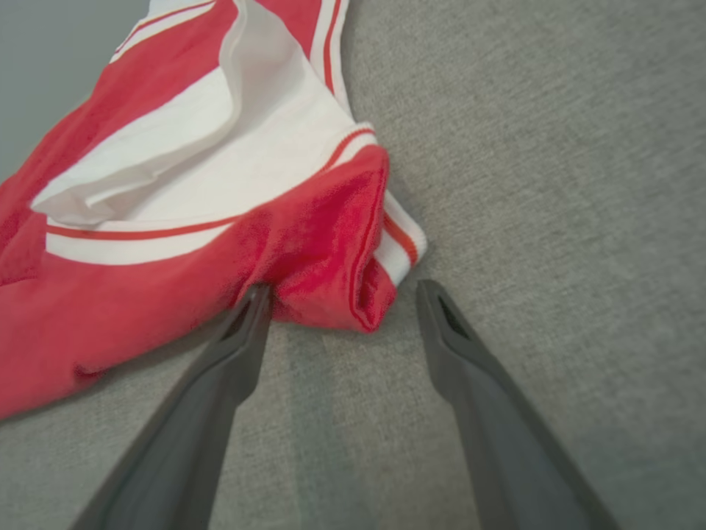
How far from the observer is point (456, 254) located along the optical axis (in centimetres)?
9.9

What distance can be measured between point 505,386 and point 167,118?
155 millimetres

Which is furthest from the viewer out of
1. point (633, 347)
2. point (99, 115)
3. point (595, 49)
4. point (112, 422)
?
point (99, 115)

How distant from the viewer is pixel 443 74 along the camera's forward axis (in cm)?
12.2

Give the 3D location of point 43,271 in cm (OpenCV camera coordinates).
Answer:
(-14.2, 0.3, 15.5)

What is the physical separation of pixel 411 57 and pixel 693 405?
12.7cm

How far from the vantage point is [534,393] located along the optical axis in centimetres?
8.3

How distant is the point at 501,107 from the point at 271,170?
0.07m

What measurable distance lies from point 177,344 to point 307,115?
9.6 cm

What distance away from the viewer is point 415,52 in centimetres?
13.1

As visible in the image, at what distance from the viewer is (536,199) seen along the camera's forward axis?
9.5 cm

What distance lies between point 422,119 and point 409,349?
0.07 metres

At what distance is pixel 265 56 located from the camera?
0.421 feet

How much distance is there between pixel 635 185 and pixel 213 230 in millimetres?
122

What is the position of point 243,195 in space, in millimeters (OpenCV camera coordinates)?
(-39, -24, 126)

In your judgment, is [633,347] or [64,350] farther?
[64,350]

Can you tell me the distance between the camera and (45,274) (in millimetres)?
153

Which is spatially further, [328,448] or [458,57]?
[458,57]

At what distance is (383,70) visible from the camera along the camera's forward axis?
134 millimetres

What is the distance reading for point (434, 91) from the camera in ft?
0.40

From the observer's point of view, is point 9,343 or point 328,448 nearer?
point 328,448

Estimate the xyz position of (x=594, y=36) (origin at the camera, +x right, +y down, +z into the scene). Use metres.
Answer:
(0.070, -0.066, 0.105)

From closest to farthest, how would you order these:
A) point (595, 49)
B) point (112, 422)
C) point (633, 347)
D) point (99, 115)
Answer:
point (633, 347), point (595, 49), point (112, 422), point (99, 115)
